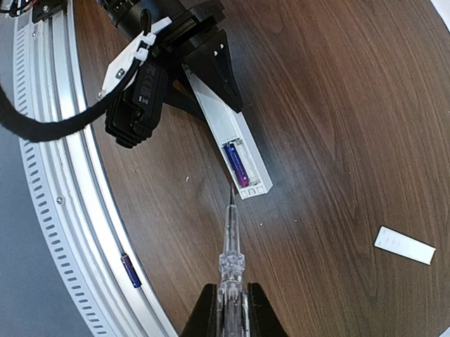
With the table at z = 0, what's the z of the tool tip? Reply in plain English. The tool tip's height over the table is 0.177 m.
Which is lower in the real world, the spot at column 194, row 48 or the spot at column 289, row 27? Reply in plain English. Of the spot at column 194, row 48 and the spot at column 289, row 27, the spot at column 289, row 27 is lower.
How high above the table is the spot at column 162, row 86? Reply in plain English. The spot at column 162, row 86 is 0.130 m above the table.
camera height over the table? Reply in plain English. The lens's height over the table is 0.270 m.
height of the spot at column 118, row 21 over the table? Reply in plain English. The spot at column 118, row 21 is 0.111 m above the table.
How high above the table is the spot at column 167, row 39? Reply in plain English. Measured up from the table, the spot at column 167, row 39 is at 0.111 m.
